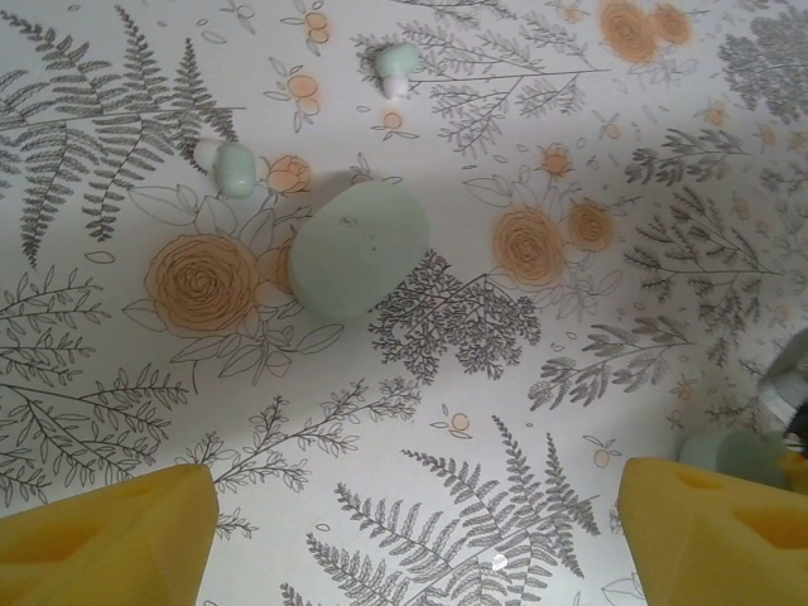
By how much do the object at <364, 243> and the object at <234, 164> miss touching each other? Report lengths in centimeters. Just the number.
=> 3.0
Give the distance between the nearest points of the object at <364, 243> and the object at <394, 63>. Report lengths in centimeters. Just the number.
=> 6.0
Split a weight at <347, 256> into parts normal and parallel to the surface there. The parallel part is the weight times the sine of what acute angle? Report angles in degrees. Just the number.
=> 8
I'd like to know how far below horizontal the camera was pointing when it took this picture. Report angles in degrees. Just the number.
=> 67
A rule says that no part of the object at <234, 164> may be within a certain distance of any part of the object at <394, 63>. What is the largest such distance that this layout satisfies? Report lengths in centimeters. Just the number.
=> 7.3
